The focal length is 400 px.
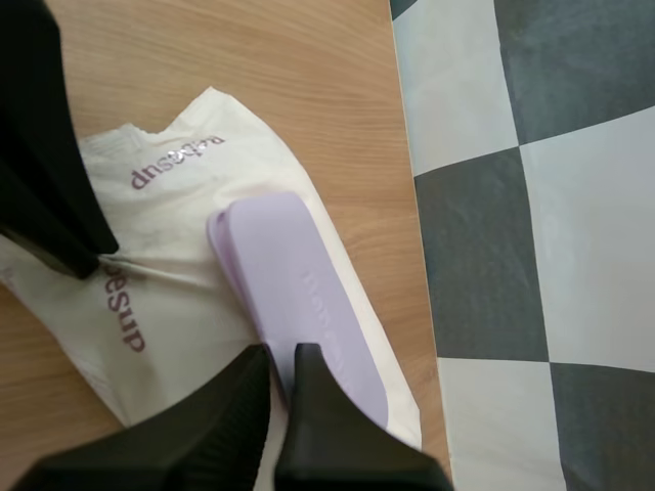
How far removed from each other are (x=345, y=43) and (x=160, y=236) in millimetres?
242

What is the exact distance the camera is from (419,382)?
307 millimetres

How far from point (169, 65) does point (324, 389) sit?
200 millimetres

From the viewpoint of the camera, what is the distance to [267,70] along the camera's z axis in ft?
0.831

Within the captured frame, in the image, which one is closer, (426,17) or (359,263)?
(359,263)

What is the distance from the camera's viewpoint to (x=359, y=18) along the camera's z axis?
12.62 inches

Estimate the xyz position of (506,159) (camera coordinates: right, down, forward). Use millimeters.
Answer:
(128, -66, 288)

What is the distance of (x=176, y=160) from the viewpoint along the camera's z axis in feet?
0.486

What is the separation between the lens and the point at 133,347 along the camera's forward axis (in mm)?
128

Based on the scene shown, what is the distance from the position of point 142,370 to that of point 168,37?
0.178 m

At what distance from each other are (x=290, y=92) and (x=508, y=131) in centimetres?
15.8

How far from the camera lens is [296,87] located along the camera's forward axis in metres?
0.267

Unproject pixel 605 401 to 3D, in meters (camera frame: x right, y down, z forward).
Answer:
(0.168, 0.093, 0.240)

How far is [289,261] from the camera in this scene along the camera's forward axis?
13.0 cm

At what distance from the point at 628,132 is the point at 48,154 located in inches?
11.31

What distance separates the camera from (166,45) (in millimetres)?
211

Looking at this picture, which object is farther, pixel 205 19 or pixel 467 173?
pixel 467 173

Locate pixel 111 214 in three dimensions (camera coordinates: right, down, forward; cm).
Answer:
(-7.3, -1.2, 13.2)

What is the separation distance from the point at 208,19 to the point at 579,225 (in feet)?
0.862

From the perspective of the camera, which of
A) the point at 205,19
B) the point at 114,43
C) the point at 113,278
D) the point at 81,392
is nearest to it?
the point at 113,278

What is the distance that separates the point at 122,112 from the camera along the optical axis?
19.2cm

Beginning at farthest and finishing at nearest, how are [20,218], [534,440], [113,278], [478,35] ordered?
1. [478,35]
2. [534,440]
3. [113,278]
4. [20,218]

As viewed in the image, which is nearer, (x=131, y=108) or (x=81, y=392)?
(x=81, y=392)
